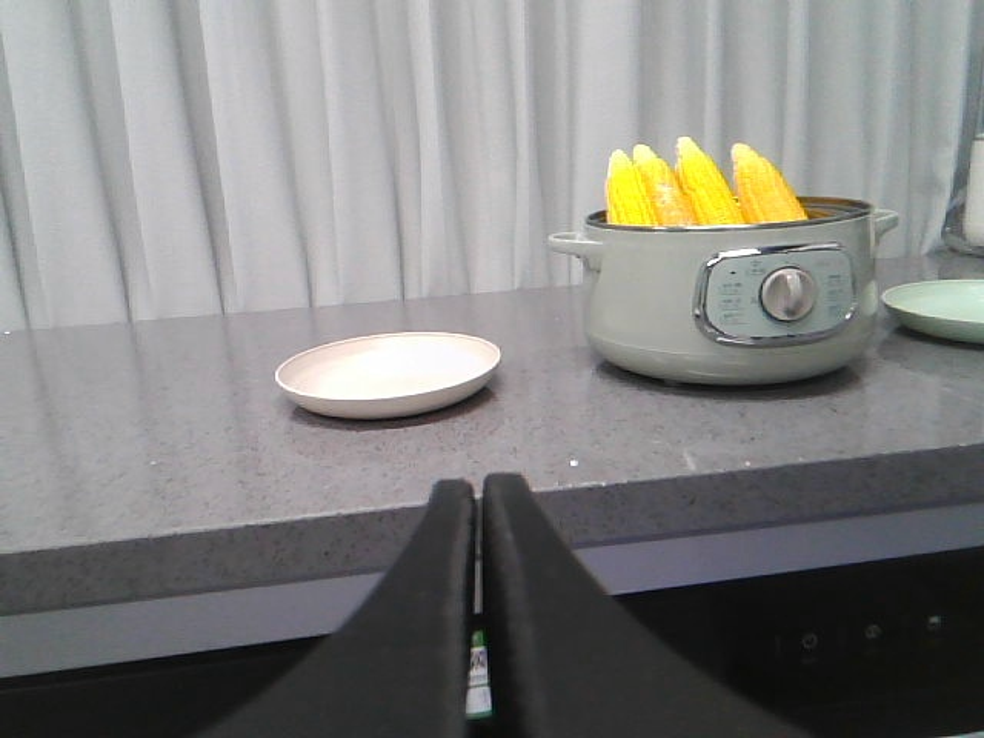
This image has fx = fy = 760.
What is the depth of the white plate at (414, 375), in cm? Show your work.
Actual size ~ 18.7 cm
Opposite edges: (275, 375), (489, 375)
Size in the image = 489 - 275 = 214 px
Distance from the camera = focal length * actual size / size in the image = 760 * 18.7 / 214 = 66.4 cm
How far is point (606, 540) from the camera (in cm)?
49.2
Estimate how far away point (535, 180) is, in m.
1.05
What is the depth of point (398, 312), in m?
0.99
